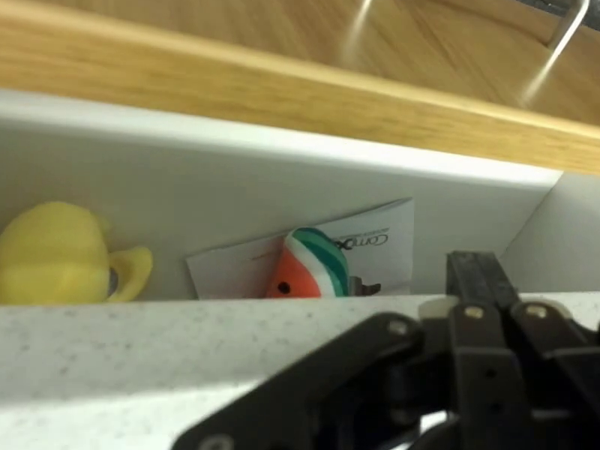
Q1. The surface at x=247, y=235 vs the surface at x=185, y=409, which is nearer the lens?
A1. The surface at x=185, y=409.

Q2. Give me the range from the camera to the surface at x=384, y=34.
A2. 165 mm.

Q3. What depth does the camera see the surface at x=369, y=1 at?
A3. 183 mm.

